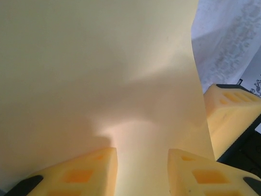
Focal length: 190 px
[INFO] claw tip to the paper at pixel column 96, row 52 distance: 0.060 metres.
